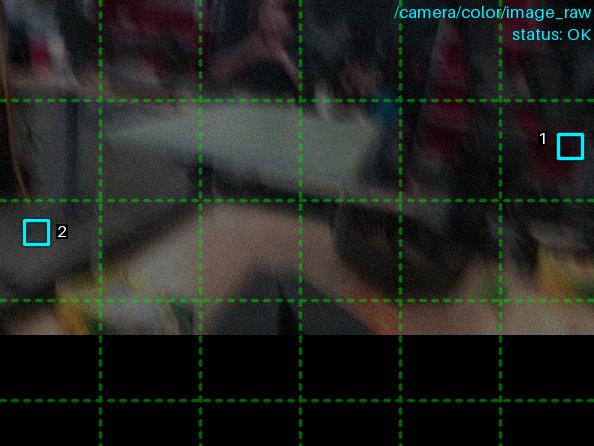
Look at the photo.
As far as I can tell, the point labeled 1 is 12 ft from the camera.
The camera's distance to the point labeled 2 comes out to 8 ft.
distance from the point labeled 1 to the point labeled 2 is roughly 11 ft
